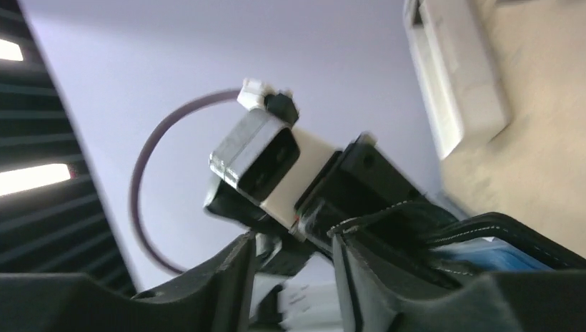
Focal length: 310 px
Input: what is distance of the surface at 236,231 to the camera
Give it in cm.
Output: 84.0 cm
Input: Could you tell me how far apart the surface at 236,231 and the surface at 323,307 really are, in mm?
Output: 411 mm
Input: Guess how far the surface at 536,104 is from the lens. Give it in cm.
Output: 30.9 cm
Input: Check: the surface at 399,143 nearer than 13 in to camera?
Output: No
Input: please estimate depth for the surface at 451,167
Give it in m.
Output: 0.605 m
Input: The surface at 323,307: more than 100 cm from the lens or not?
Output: No
